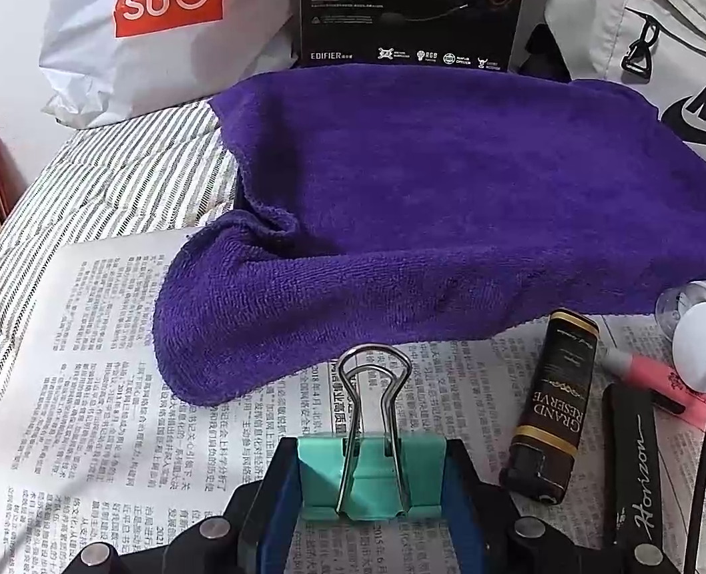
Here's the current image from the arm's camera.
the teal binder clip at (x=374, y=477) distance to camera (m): 0.10
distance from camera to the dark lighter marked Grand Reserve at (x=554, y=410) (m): 0.12
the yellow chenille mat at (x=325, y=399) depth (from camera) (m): Not visible
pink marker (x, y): (x=678, y=390)
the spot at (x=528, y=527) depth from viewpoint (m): 0.07
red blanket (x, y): Not in this picture
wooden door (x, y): No wooden door visible
